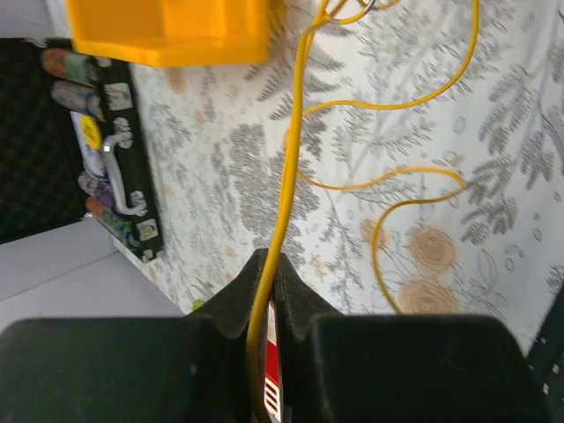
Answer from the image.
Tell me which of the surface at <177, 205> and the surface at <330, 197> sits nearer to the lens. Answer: The surface at <330, 197>
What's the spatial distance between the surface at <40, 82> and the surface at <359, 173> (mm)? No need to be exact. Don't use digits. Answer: Five hundred forty millimetres
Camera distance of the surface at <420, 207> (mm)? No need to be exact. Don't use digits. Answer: One hundred ninety-nine millimetres
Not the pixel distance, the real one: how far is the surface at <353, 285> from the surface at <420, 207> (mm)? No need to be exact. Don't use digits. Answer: Eighty-eight millimetres
